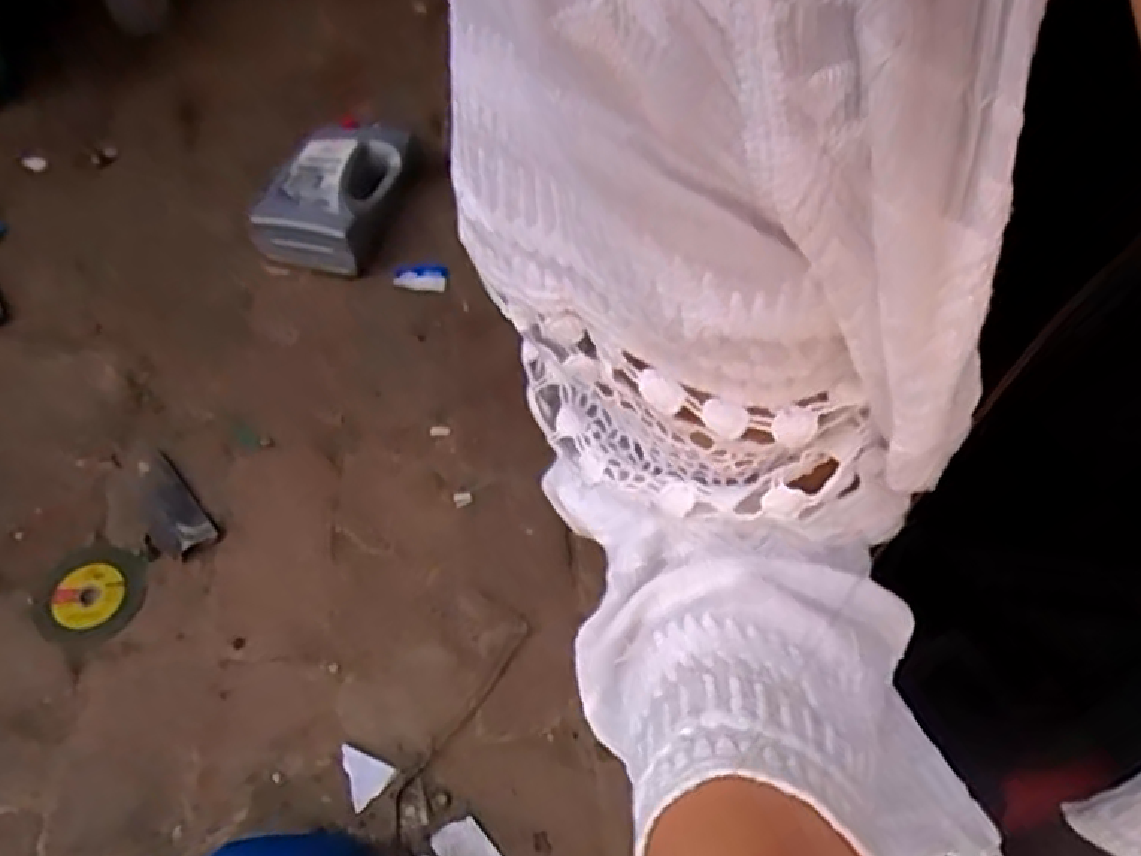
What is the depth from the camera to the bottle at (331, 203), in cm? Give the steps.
Opposite edges: (376, 126), (313, 273)
Physical span parallel to the image plane ≈ 19.1 cm
Apparent span = sqrt((376 - 313)^2 + (273 - 126)^2) = 160 px
Focal length ≈ 880 px
Depth = focal length * physical span / apparent span = 880 * 19.1 / 160 = 105.0 cm
